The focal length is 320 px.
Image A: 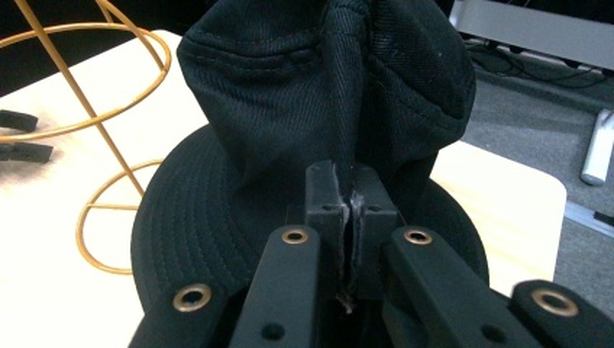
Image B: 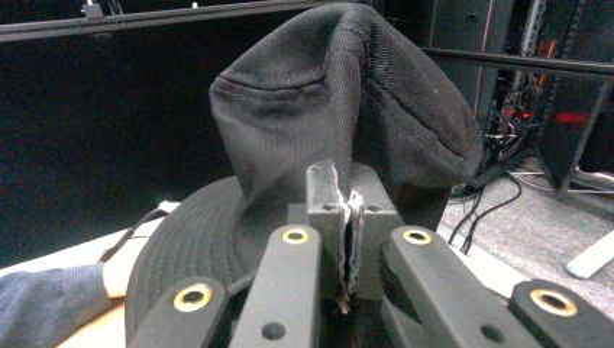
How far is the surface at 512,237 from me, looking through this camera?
138 cm

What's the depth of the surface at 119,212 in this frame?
106 cm

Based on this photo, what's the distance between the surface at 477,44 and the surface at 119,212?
147 cm

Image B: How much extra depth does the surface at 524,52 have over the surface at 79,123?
79 cm

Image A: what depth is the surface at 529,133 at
137 cm

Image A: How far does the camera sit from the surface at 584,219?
107 cm

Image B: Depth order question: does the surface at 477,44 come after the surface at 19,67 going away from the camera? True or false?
true

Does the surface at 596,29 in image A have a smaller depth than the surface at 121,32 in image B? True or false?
false

